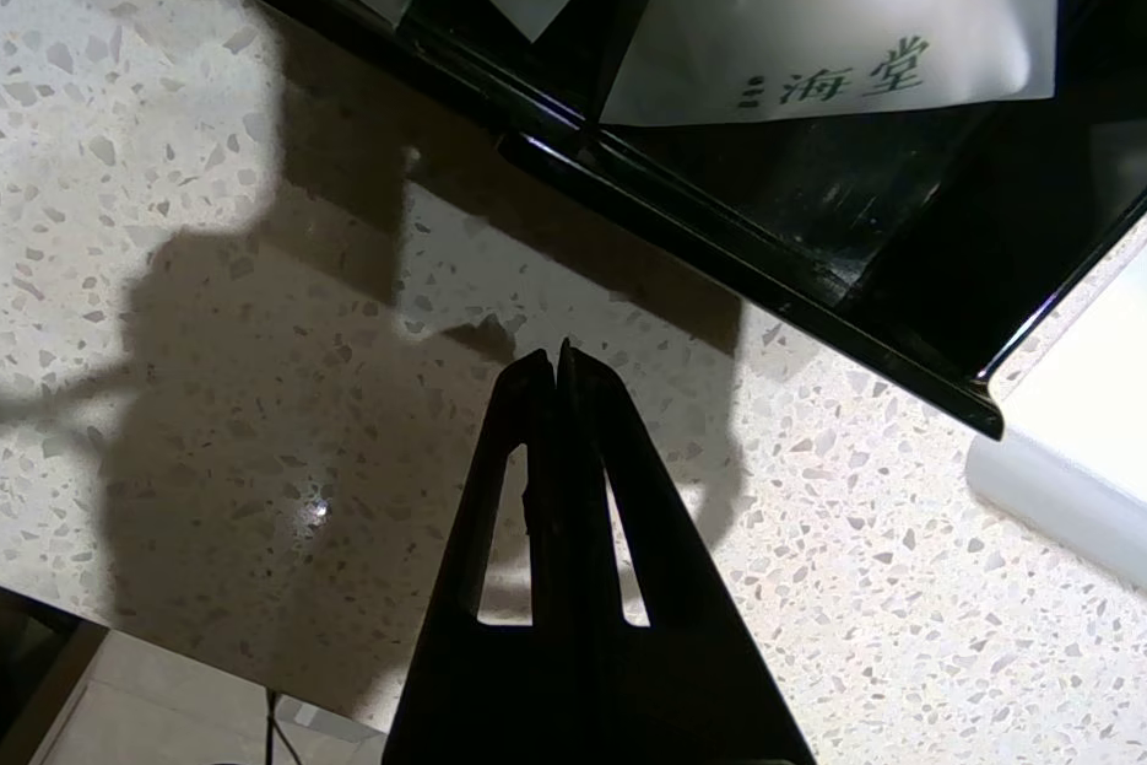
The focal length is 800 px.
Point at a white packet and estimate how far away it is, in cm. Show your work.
Pixel: (764, 42)
Endpoints: (629, 46), (1054, 46)
Apparent span = 1054 - 629 = 425 px
True span ≈ 6.4 cm
Depth = focal length · true span / apparent span = 800 · 6.4 / 425 = 12.0 cm
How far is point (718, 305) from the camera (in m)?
0.16
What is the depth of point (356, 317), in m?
0.16
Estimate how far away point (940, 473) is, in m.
0.18
